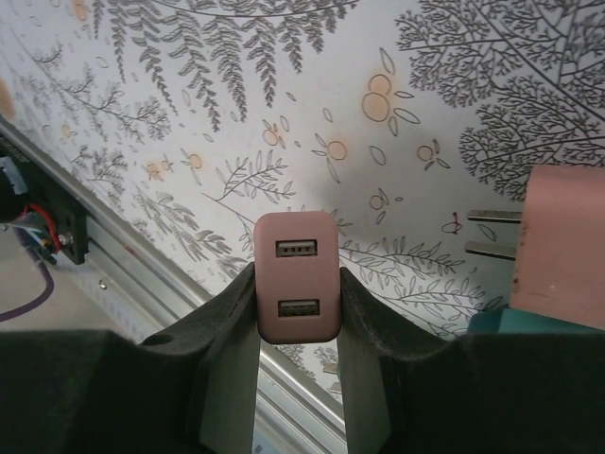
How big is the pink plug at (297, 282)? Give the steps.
Real span ≈ 4.3 cm
Edge pixels: (295, 212), (299, 343)
Span in the image = √((299 - 295)² + (343 - 212)²) = 131 px
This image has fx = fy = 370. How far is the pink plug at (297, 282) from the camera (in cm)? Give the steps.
Depth = focal length · real span / span in the image = 370 · 4.3 / 131 = 12.1 cm
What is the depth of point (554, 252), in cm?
9.6
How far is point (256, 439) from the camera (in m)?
0.09
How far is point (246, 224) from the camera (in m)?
0.20
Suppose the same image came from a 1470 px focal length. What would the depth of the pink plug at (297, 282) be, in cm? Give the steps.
Depth = focal length · real span / span in the image = 1470 · 4.3 / 131 = 48.3 cm
